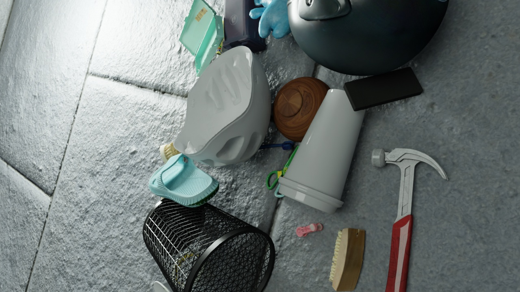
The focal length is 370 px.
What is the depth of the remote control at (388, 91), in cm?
68.2
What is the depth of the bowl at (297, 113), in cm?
80.1
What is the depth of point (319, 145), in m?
0.654
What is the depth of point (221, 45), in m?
1.008
